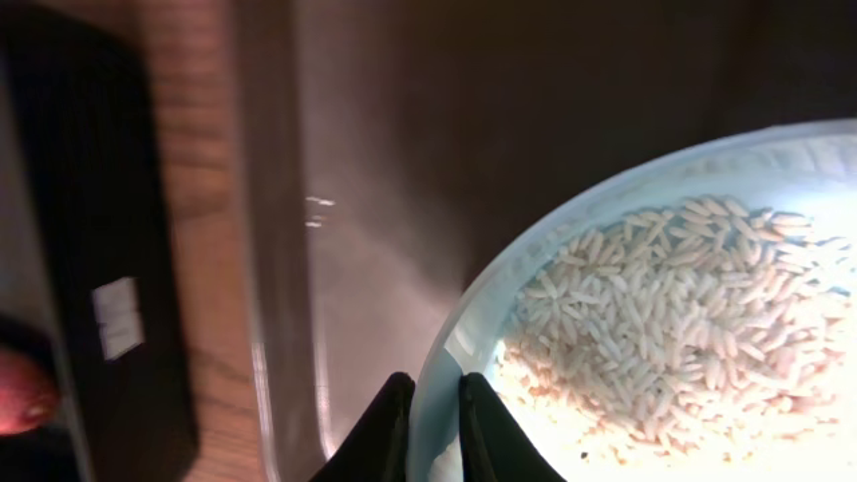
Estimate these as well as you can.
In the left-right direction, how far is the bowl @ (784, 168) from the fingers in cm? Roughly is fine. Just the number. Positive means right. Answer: 7
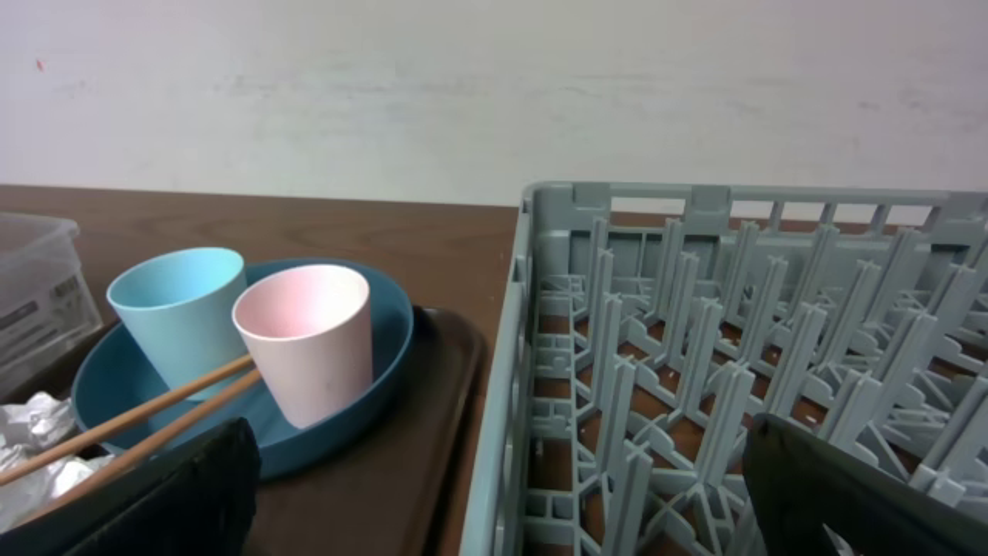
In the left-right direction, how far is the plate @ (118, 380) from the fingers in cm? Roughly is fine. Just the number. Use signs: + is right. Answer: -23
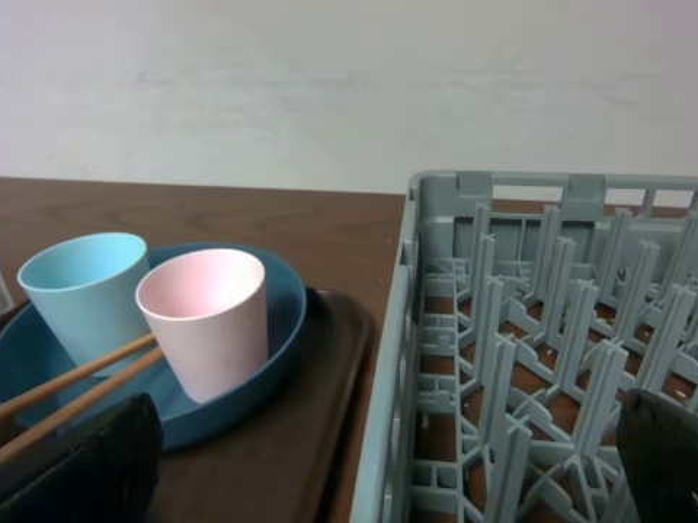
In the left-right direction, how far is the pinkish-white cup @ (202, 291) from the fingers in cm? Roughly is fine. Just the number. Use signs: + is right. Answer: -12
